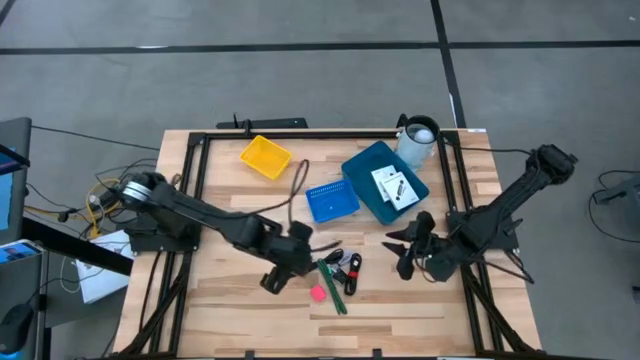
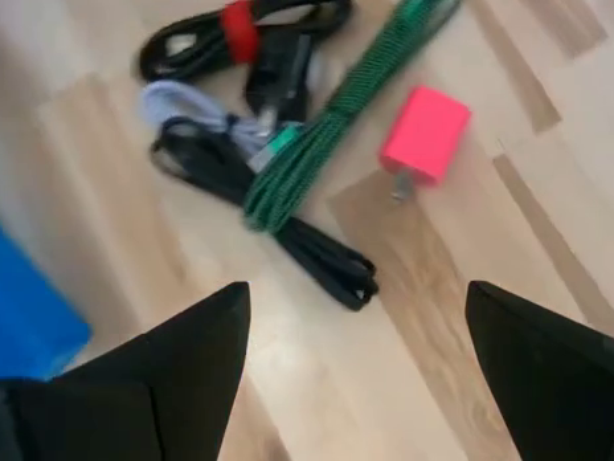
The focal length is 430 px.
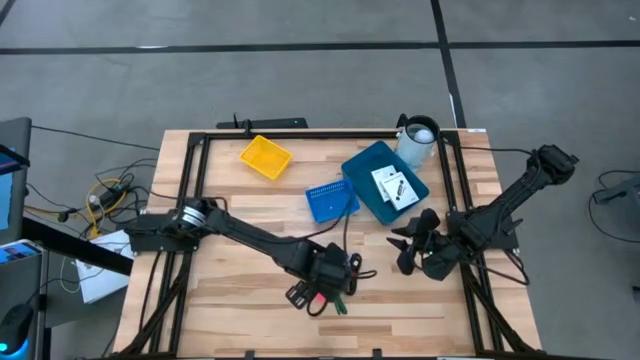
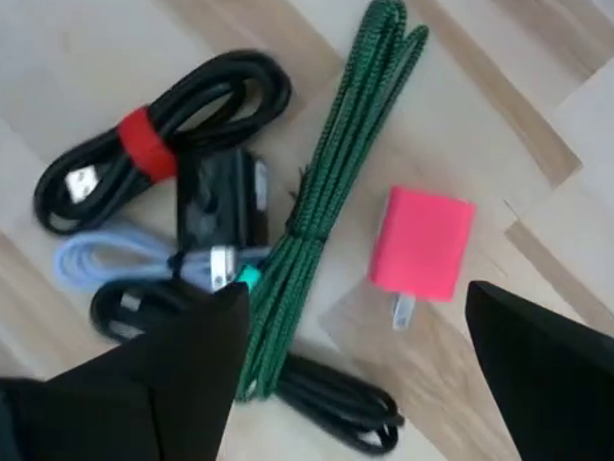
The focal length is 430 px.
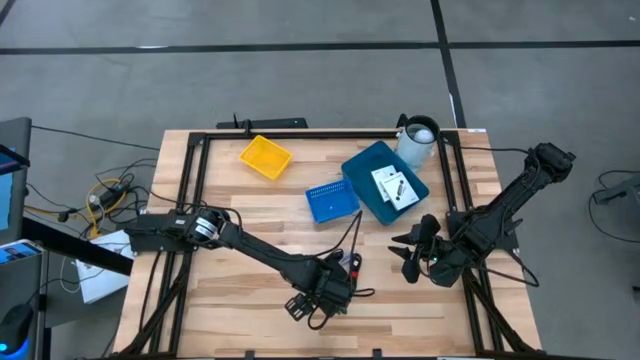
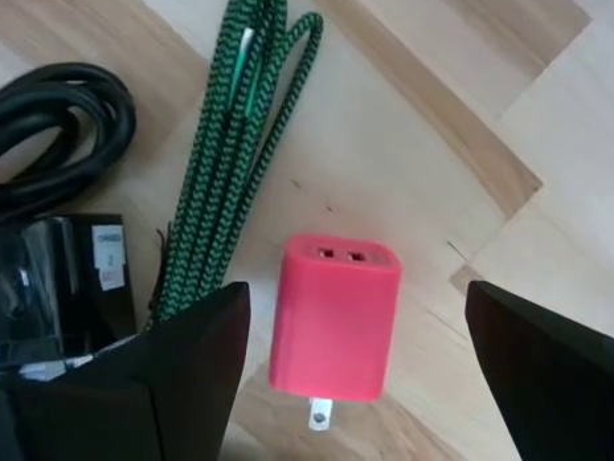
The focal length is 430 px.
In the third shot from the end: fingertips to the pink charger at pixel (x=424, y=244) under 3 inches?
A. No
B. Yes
B
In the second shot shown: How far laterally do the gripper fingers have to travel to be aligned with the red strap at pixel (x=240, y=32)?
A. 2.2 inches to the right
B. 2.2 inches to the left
B
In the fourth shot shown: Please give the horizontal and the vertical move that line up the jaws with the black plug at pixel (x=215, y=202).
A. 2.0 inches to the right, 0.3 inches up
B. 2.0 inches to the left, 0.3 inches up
B
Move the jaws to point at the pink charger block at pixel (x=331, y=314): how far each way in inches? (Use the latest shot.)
0.3 inches to the left, 0.2 inches down.
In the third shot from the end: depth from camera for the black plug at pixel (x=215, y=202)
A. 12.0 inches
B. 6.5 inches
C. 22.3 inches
B
